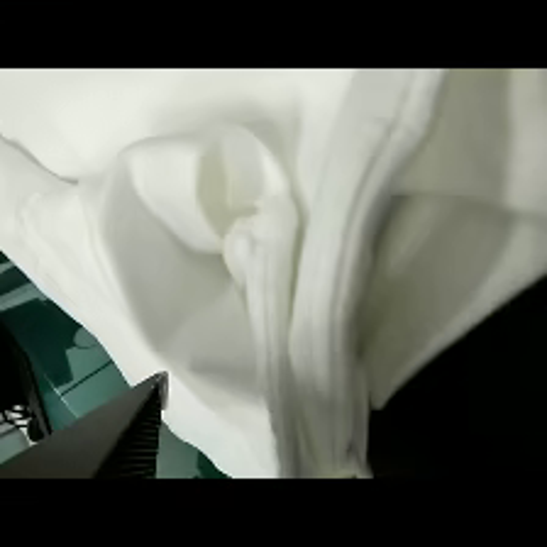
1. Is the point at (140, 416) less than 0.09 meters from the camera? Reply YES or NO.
NO
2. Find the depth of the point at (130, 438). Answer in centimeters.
13.6 centimeters
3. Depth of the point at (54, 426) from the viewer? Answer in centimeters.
73.3 centimeters
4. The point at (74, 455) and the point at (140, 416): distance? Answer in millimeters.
30 millimeters
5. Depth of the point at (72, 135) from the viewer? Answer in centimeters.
28.8 centimeters
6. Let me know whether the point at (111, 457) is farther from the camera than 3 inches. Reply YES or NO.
YES
